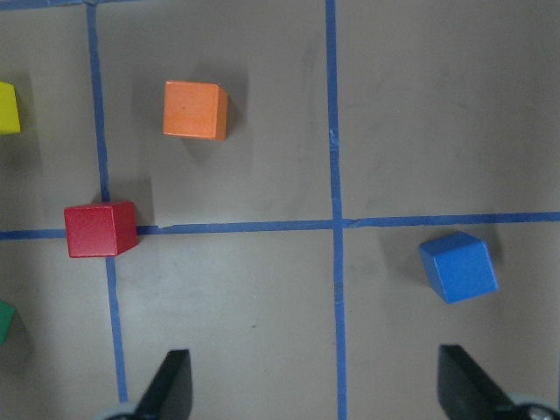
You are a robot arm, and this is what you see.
Operator: From the camera's view, does the red block at pixel (100, 229) sit to the right or to the left of the yellow block at pixel (9, 105)? Format: JSON
Robot: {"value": "right"}
Operator: Looking at the picture, is the yellow block at pixel (9, 105) down or up from the green block at pixel (6, 311)? Just say which. Format: JSON
Robot: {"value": "up"}
Operator: quick one: in the image, would the yellow block at pixel (9, 105) go down or up to get to the blue block at pixel (458, 264)? Format: JSON
Robot: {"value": "down"}
Operator: Is the blue block at pixel (458, 264) too wide to be grasped by fingers that can open only to 10 cm? Format: JSON
Robot: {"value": false}
Operator: Left or right: which way does the blue block at pixel (458, 264) travel to reach the green block at pixel (6, 311) in this shot? Format: JSON
Robot: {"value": "left"}
Operator: For reaching the red block at pixel (100, 229), does the green block at pixel (6, 311) go up or down in the picture? Format: JSON
Robot: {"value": "up"}
